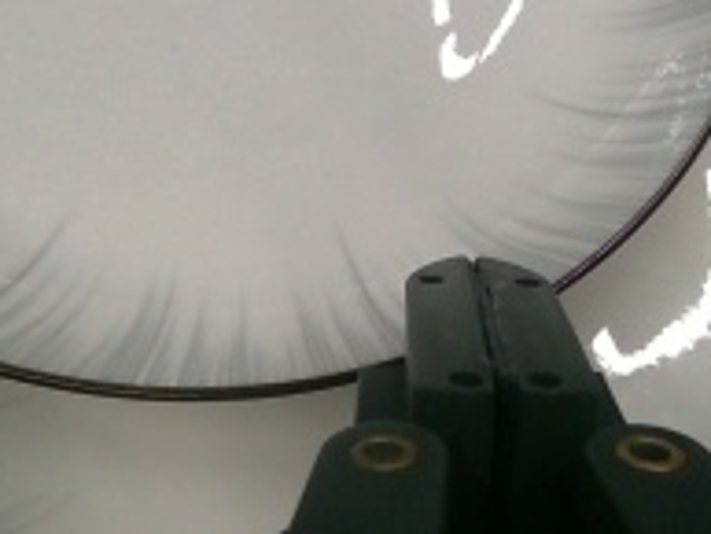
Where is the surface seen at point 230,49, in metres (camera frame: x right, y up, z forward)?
(-0.026, 0.046, 0.174)

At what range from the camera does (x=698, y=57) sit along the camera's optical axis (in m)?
0.137

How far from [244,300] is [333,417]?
0.027 meters

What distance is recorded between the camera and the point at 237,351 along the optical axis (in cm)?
13.6

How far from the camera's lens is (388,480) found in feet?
0.218

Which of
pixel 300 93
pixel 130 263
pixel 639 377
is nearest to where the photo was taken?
pixel 639 377

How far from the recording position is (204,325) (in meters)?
0.139

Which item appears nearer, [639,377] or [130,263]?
[639,377]

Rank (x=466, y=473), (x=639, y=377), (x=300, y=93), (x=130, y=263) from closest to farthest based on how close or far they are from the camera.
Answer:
(x=466, y=473), (x=639, y=377), (x=130, y=263), (x=300, y=93)

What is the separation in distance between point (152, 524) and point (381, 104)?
9.5cm

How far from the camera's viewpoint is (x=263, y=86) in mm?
171

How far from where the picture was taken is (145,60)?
0.171m

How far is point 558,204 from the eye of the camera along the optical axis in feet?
0.469

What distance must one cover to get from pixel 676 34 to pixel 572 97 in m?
0.022

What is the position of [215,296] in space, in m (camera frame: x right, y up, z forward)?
(-0.024, -0.005, 0.144)

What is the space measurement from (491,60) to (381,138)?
0.095 ft

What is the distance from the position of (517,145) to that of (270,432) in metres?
0.074

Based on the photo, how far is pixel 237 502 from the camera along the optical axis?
120 mm

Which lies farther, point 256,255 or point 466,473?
point 256,255

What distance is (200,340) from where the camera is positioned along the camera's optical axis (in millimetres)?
137

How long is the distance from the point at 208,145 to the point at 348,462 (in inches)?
4.26

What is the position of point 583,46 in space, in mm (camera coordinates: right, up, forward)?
(46, 44, 161)

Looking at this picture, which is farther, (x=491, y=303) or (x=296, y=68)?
(x=296, y=68)
